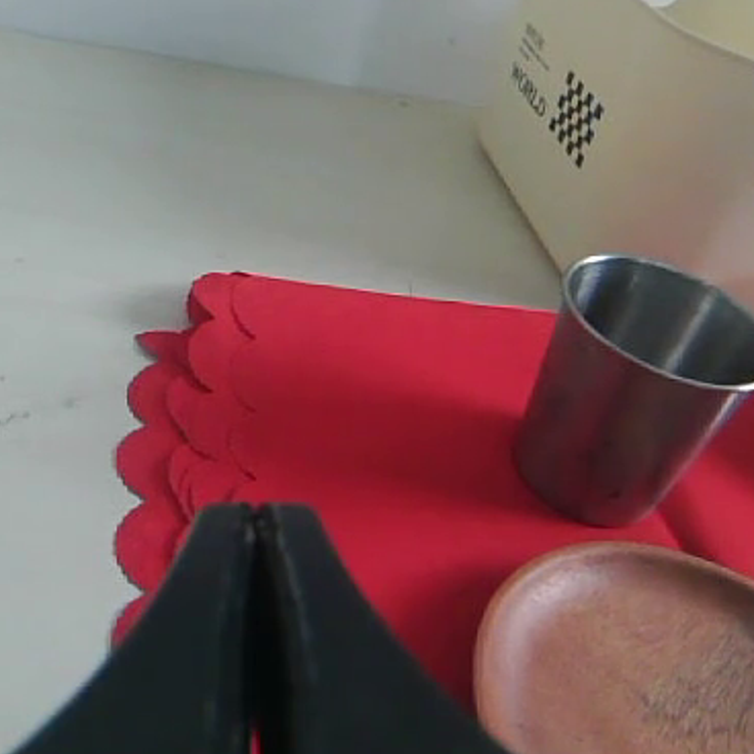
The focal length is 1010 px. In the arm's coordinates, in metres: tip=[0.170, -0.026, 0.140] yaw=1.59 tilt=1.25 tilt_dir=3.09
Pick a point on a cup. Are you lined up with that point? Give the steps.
Cup: at (636, 388)
Where the gripper would land, going straight down: below the image
Offset right in the image ≈ 0.147 m
Offset up in the image ≈ 0.166 m
Image right, in the arm's axes = (cos(yaw), sin(yaw)) = (cos(1.59), sin(1.59)) = (-0.019, 1.000)
Image up, in the arm's axes = (-sin(yaw), cos(yaw)) = (-1.000, -0.019)
Move = offset right × image right + offset up × image up = 0.147 × (-0.019, 1.000) + 0.166 × (-1.000, -0.019) = (-0.169, 0.144) m
Target = tip + move = (0.170, -0.026) + (-0.169, 0.144) = (0.001, 0.118) m
Length of the move = √((-0.169)² + 0.144²) = 0.222 m
Lined up (within 0.02 m)? 0.222 ≥ 0.02, so no
